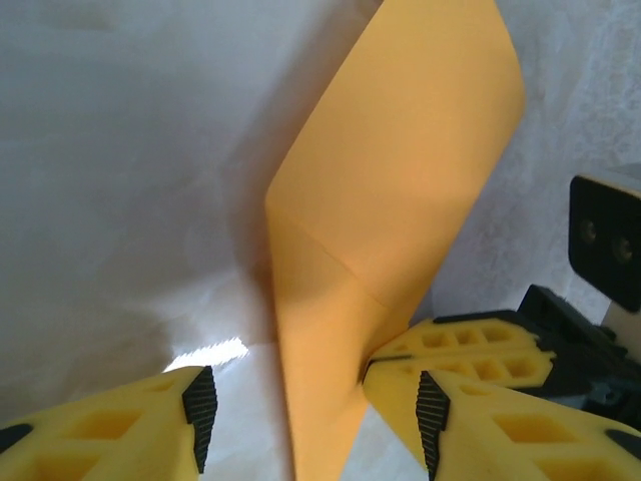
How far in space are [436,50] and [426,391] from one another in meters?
0.12

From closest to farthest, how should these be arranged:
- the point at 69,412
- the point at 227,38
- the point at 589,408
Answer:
the point at 69,412, the point at 227,38, the point at 589,408

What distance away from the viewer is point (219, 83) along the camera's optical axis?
95 millimetres

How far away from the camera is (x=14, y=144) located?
0.07m

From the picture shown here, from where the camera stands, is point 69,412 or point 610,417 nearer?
point 69,412

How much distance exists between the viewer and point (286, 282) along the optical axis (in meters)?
0.12

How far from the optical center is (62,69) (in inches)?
2.89

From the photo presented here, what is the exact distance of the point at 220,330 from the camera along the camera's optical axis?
10.9 centimetres

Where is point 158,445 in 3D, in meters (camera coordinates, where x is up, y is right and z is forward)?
(-0.032, -0.025, 0.063)

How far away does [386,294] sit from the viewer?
0.495ft

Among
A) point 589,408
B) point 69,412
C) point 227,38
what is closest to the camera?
point 69,412

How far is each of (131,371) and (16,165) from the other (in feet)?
0.17

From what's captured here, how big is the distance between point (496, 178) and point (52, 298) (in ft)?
0.66

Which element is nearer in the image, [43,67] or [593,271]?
[43,67]

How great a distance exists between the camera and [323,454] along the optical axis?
14.8 centimetres

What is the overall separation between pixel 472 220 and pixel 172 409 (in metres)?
0.17

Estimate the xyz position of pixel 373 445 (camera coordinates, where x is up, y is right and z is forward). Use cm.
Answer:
(-8.9, 2.6, 17.4)

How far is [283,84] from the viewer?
0.351ft

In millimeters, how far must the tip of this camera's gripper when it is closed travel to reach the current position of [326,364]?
43

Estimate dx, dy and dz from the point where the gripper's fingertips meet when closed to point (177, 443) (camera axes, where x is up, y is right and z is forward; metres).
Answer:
(-0.002, -0.025, -0.023)

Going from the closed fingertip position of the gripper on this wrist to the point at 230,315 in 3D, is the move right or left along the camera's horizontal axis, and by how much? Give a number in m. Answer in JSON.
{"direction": "left", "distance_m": 0.024}

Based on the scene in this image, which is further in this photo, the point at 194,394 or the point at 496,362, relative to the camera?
the point at 496,362

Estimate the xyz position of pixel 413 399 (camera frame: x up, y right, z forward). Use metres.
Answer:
(-0.053, 0.034, 0.134)

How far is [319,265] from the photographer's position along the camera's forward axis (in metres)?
0.13

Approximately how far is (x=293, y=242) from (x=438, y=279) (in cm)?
9.4

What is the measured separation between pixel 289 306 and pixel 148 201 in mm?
52

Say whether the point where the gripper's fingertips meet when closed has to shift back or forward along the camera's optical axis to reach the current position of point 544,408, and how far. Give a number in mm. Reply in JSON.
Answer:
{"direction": "back", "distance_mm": 24}
